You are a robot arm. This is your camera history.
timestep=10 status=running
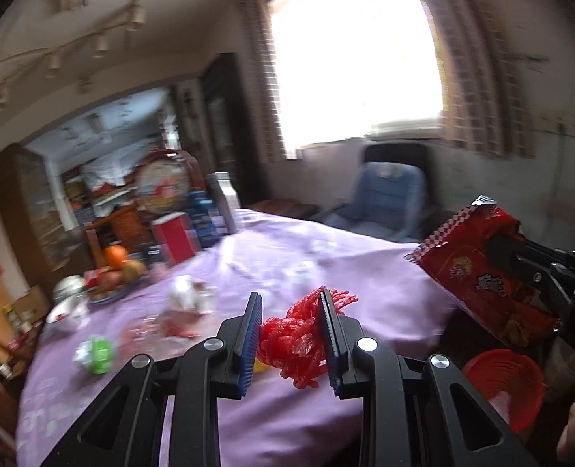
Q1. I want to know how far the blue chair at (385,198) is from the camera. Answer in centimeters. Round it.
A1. 111

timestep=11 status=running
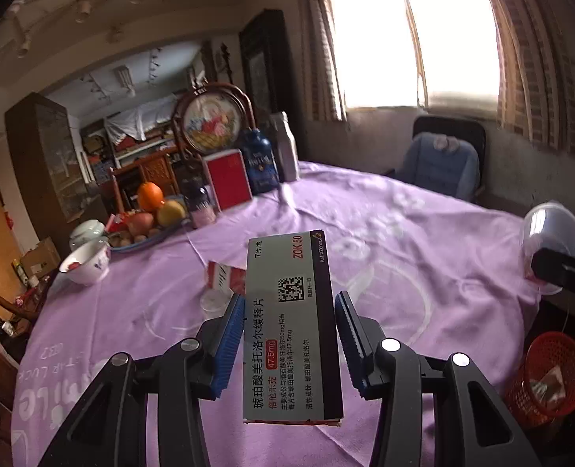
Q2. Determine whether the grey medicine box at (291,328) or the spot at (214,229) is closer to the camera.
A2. grey medicine box at (291,328)

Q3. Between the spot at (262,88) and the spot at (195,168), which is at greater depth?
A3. spot at (262,88)

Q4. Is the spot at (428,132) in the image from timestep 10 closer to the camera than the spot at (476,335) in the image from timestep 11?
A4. no

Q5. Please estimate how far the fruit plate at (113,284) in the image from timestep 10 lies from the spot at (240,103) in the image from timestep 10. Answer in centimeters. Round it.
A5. 172

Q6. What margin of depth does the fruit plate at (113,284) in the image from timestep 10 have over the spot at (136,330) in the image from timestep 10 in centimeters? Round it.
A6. 26

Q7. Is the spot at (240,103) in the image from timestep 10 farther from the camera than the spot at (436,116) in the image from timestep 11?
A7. yes

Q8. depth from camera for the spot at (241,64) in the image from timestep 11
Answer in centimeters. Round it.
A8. 195

